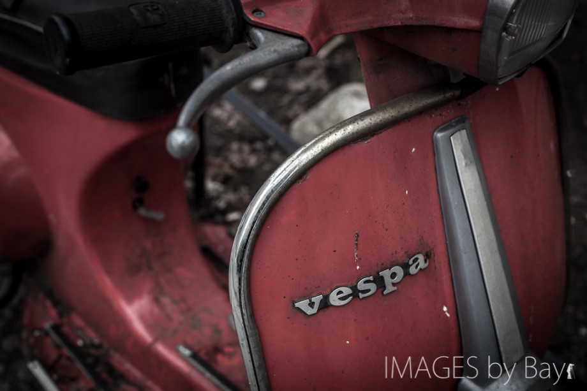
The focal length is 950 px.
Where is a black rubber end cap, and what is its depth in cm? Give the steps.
Pixel: (60, 43)
Edges: (55, 14), (64, 74)
Apparent size = √((64 - 55)² + (74 - 14)²) = 61 px
Actual size ≈ 4.9 cm
Depth = focal length · actual size / apparent size = 950 · 4.9 / 61 = 76.3 cm
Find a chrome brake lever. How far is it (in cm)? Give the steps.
Pixel: (228, 79)
Edges: (166, 143), (284, 34)
Apparent size = √((284 - 166)² + (143 - 34)²) = 161 px
Actual size ≈ 14.2 cm
Depth = focal length · actual size / apparent size = 950 · 14.2 / 161 = 83.8 cm
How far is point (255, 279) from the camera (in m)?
0.831
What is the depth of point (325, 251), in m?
0.840
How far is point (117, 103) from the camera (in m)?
1.071
